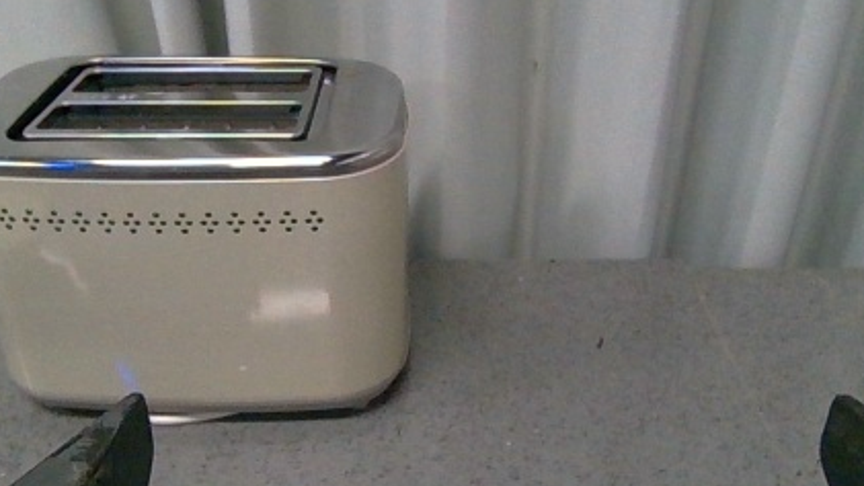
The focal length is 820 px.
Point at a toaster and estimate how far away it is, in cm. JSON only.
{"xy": [185, 224], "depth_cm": 41.9}
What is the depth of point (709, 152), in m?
0.651
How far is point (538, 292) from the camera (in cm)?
62.6
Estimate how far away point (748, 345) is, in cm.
56.6
